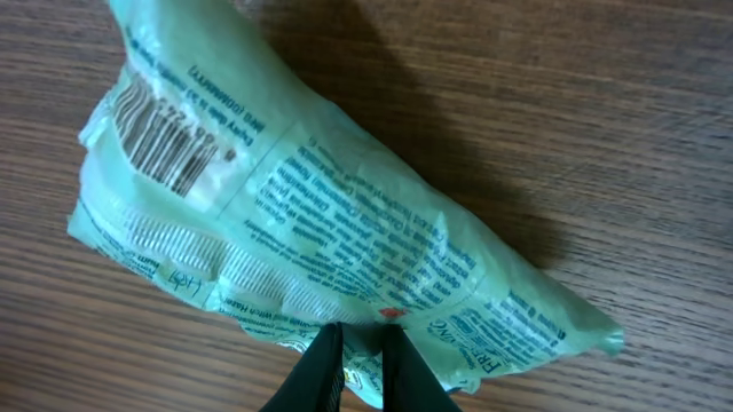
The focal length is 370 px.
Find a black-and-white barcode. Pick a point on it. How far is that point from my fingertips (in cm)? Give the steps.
Where the fingertips would meet: pixel (362, 341), depth ≈ 9.5 cm
Black-and-white barcode: pixel (168, 147), depth ≈ 6.7 cm
Forward = object depth − fingertip depth = 6.7 − 9.5 = -2.8 cm
Right of the fingertips ≈ -3.5 cm
Down from the fingertips ≈ -4.5 cm
Straight-line distance = √(forward² + right² + down²) = √((-2.8)² + (-3.5)² + (-4.5)²) = 6.4 cm
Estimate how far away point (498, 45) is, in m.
0.082
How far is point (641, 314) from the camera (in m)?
0.101
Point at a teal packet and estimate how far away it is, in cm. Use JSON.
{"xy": [250, 201], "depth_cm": 7.1}
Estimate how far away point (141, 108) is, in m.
0.067
